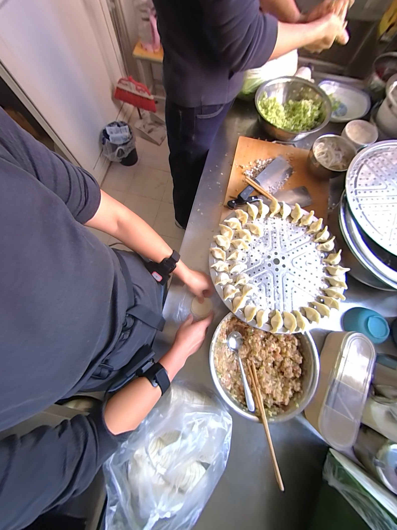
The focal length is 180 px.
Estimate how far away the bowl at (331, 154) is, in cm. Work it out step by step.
Opposite edges: (308, 154), (356, 154)
Real size across the view ≈ 16.7 cm
Size in pixels = 356 - 308 = 48 px
Depth = focal length · real size / size in pixels = 180 · 16.7 / 48 = 62.6 cm
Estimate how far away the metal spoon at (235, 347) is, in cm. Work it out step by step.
Opposite edges: (234, 330), (248, 410)
Real size across the view ≈ 20.4 cm
Size in pixels = √((248 - 234)² + (410 - 330)²) = 81 px
Depth = focal length · real size / size in pixels = 180 · 20.4 / 81 = 45.3 cm
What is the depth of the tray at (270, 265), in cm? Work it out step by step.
Opposite edges: (209, 267), (347, 268)
Real size across the view ≈ 36.5 cm
Size in pixels = √((347 - 209)² + (268 - 267)²) = 138 px
Depth = focal length · real size / size in pixels = 180 · 36.5 / 138 = 47.6 cm
